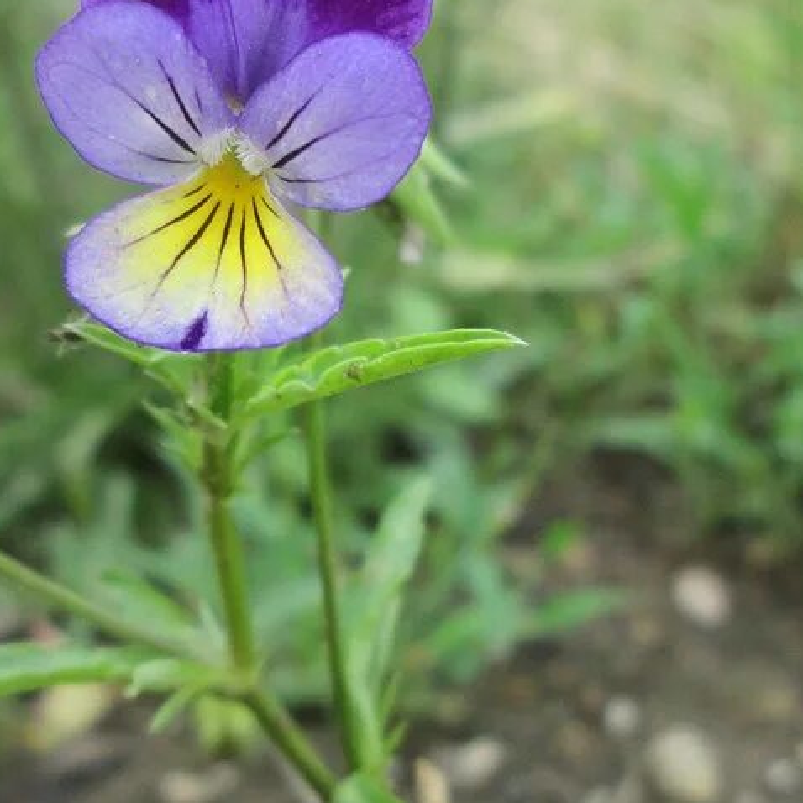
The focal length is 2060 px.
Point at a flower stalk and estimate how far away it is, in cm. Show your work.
Pixel: (330, 580)
Endpoints: (309, 405), (353, 768)
Size in pixels = sqrt((353 - 309)**2 + (768 - 405)**2) = 366 px
Actual size ~ 2.1 cm
Depth = focal length * actual size / size in pixels = 2060 * 2.1 / 366 = 11.8 cm
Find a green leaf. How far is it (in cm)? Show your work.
Pixel: (368, 367)
Endpoints: (244, 404), (519, 340)
Size in pixels = sqrt((519 - 244)**2 + (404 - 340)**2) = 282 px
Actual size ~ 1.4 cm
Depth = focal length * actual size / size in pixels = 2060 * 1.4 / 282 = 10.2 cm
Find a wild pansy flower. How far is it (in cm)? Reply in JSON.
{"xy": [239, 99], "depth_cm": 10.9}
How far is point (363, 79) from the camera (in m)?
0.102
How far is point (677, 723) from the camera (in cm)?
17.3
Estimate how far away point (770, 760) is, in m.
0.167
